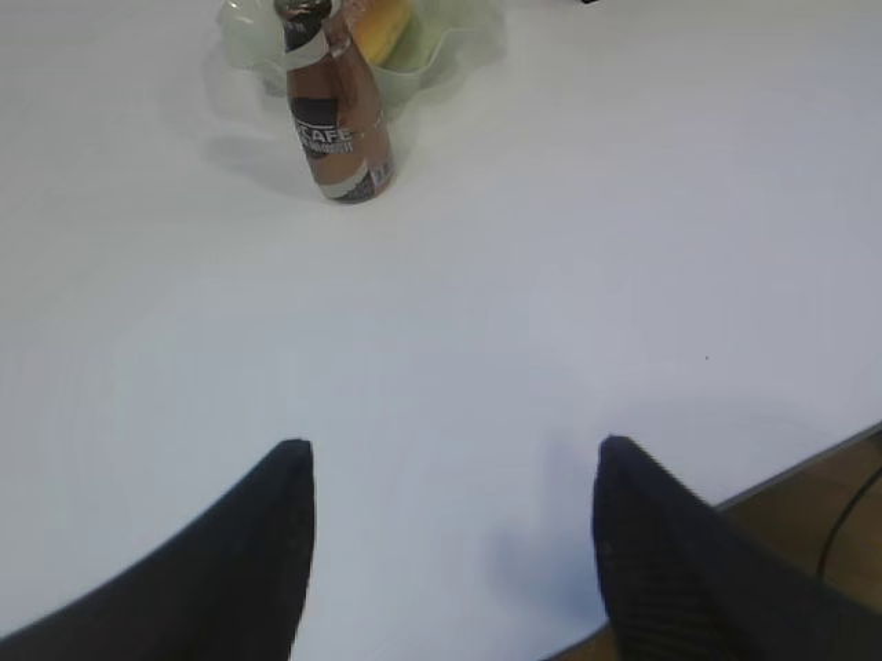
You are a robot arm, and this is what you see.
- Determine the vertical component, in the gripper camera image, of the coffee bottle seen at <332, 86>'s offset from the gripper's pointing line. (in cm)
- Up by 5.1 cm
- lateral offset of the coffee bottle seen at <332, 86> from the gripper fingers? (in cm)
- Left by 6.9 cm
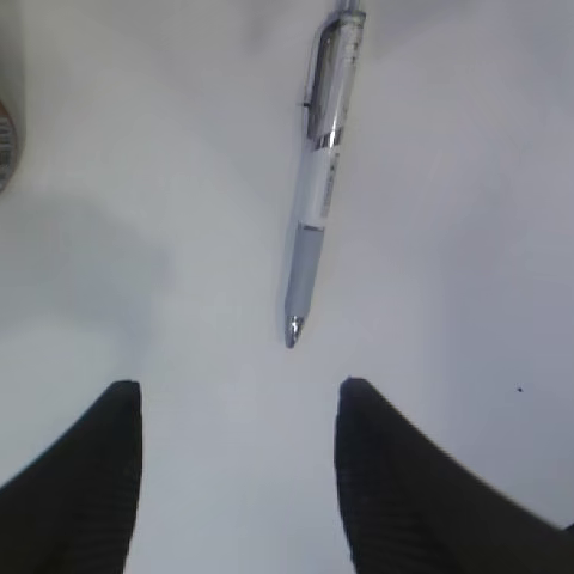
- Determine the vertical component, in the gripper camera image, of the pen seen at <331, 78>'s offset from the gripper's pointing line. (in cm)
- Up by 5.9 cm
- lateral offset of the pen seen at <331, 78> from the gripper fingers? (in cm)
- Right by 3.7 cm
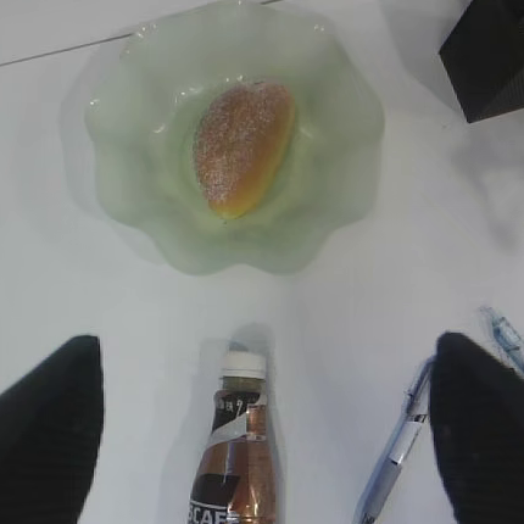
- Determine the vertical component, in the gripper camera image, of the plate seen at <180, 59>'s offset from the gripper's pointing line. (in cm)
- Up by 2.0 cm
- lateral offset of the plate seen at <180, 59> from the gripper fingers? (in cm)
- Left by 6.5 cm
